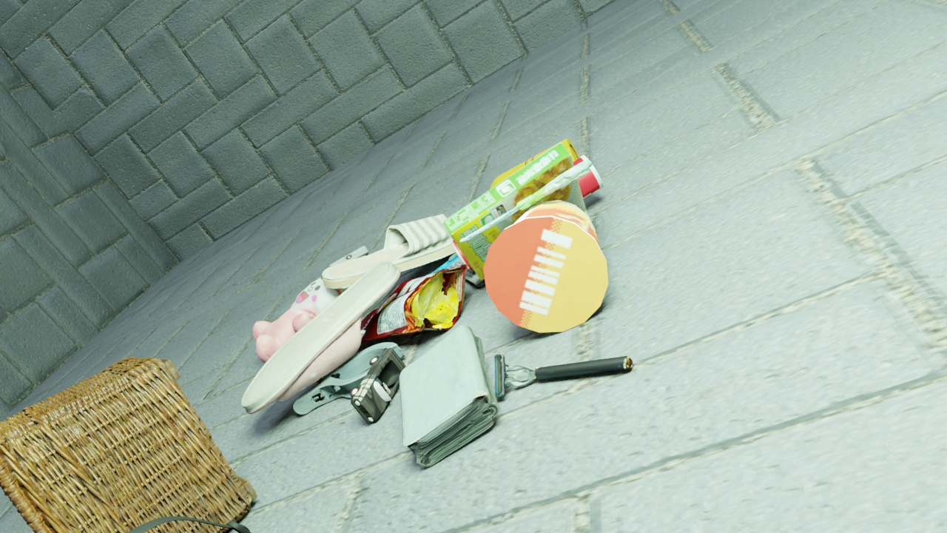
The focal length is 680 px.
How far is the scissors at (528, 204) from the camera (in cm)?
77.2
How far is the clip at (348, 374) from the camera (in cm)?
89.6
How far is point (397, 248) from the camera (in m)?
1.055
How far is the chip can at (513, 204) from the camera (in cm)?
92.6
